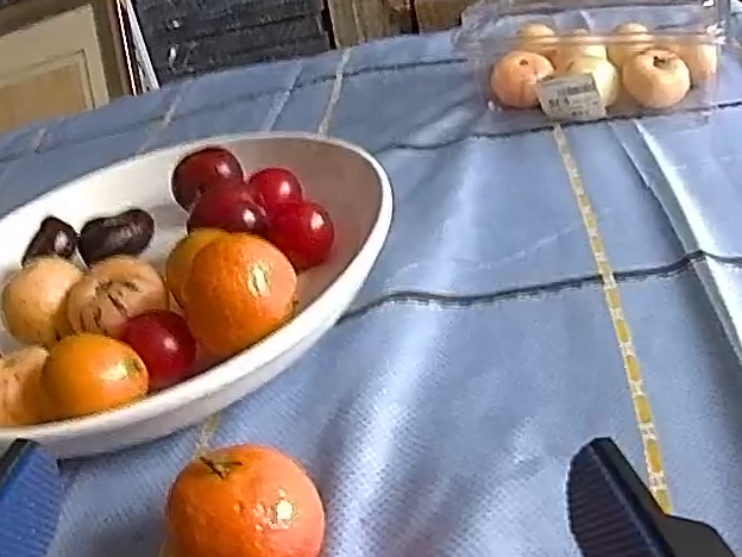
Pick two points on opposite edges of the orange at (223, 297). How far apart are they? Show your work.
Real size ≈ 4.2 cm
Endpoints: (186, 317), (289, 263)
Size in the image = √((289 − 186)² + (317 − 263)²) = 116 px
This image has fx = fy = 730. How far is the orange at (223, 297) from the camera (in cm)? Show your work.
Distance from the camera = focal length × real size / size in the image = 730 × 4.2 / 116 = 26.4 cm
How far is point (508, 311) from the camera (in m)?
0.283
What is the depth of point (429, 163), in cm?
41.3
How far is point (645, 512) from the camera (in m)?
0.087
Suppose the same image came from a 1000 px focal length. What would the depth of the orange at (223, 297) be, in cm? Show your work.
Distance from the camera = focal length × real size / size in the image = 1000 × 4.2 / 116 = 36.2 cm
